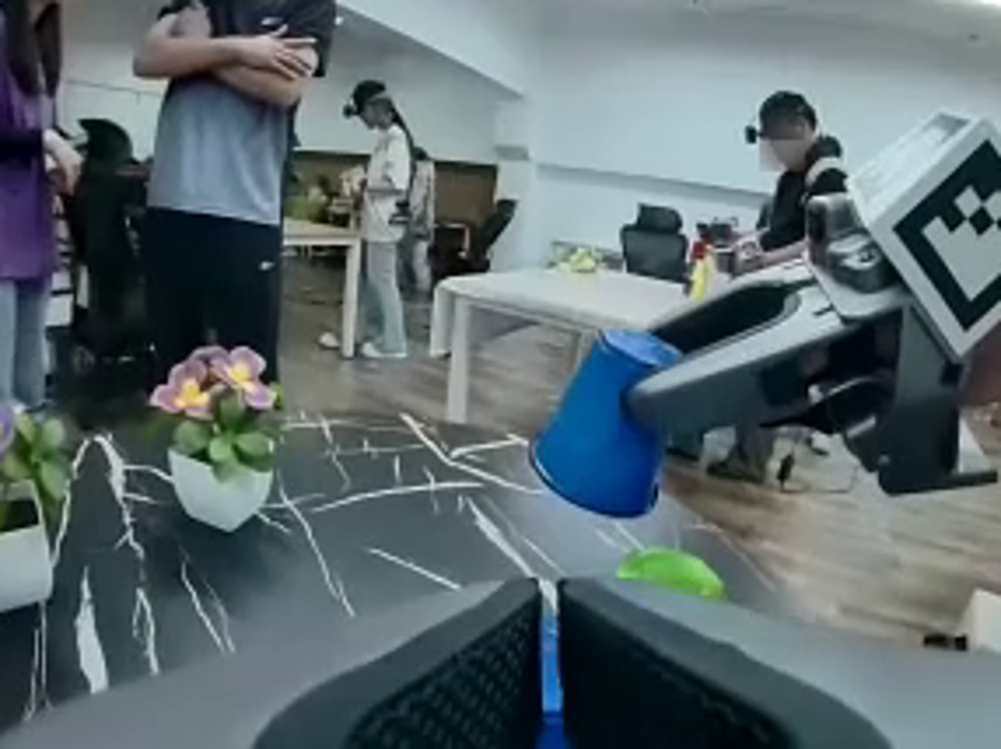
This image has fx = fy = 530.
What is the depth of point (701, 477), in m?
2.210
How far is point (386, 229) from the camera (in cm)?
293.7
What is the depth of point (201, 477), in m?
0.382
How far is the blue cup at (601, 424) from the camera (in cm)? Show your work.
Real span ≈ 8.4 cm
Edge pixels: (588, 508), (617, 329)
Apparent span = sqrt((617 - 588)^2 + (508 - 329)^2) = 181 px
Distance from the camera = focal length * real span / apparent span = 530 * 8.4 / 181 = 24.6 cm
